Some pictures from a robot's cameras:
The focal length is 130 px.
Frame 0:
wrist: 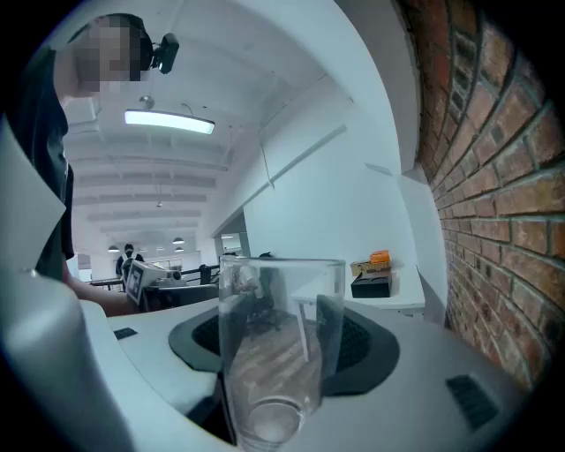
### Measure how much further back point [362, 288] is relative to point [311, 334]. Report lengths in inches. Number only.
21.6

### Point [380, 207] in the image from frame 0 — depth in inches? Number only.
37.1

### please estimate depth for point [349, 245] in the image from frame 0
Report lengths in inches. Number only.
45.8

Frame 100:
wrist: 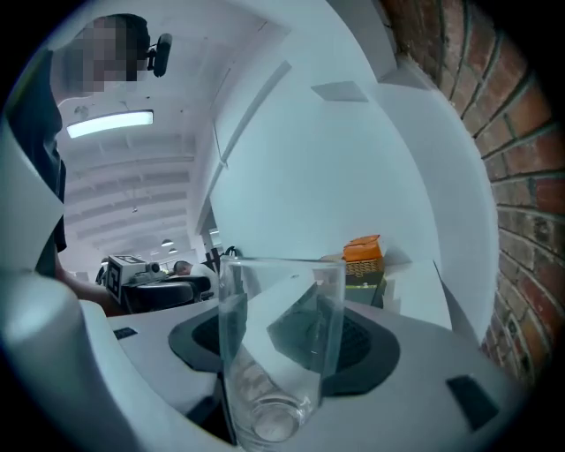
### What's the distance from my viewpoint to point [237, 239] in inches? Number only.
61.8

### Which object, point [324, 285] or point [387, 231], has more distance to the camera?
point [387, 231]

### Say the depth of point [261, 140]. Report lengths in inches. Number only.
36.1

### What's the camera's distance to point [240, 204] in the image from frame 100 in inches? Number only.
52.4

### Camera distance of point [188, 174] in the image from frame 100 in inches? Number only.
122.4

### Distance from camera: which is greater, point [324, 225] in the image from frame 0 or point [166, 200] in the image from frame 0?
point [166, 200] in the image from frame 0

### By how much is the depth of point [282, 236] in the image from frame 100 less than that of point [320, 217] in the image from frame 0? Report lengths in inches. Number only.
16.3

